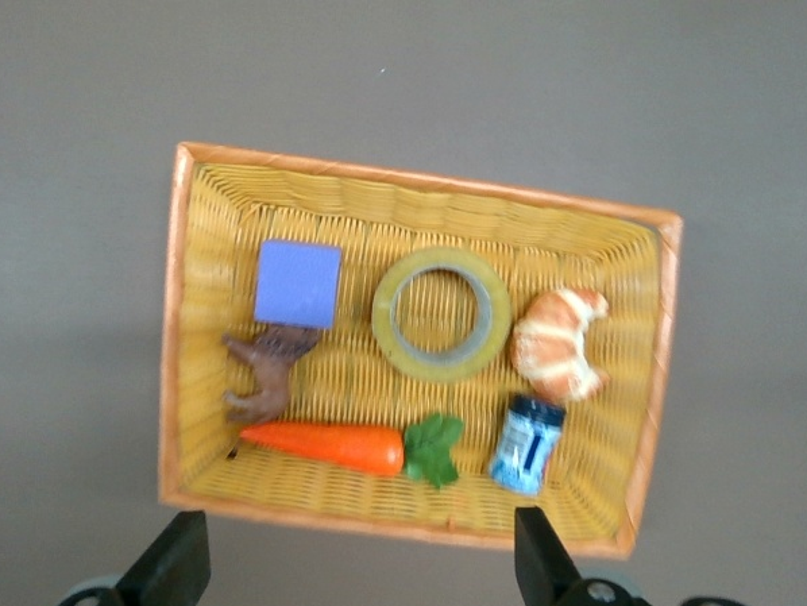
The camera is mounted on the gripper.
Question: For alignment with the cube at (298, 284), what lateral step should the arm take? No need to be exact.
Answer: Left 6 cm

Question: How far must the end effector move forward until its tips are level with the yellow tray at (421, 182)? No need to be exact.
Answer: 23 cm

Question: What lateral correction lines the TCP up with the carrot at (324, 447)? No need to be exact.
Answer: Left 5 cm

Question: Determine if the end effector, advanced 20 cm along its pointing direction, would still be short of the can at (525, 444).
Answer: Yes

Question: How far do the fingertips need to slide left or right to match up with the yellow tray at (421, 182)? No need to be exact.
Answer: Right 3 cm

Question: Compute the x-y correction (gripper frame, no approach) needed to point the gripper at the croissant at (560, 342). No need to be exact.
Answer: Right 15 cm, then up 2 cm

Question: How far are you from the tape at (440, 315)? Measure from the fingertips. No need to be exact.
Answer: 31 cm

Question: How much higher or lower than the tool line is the yellow tray at (421, 182), as seen by the wrist camera? No need to be exact.
Answer: Up 14 cm

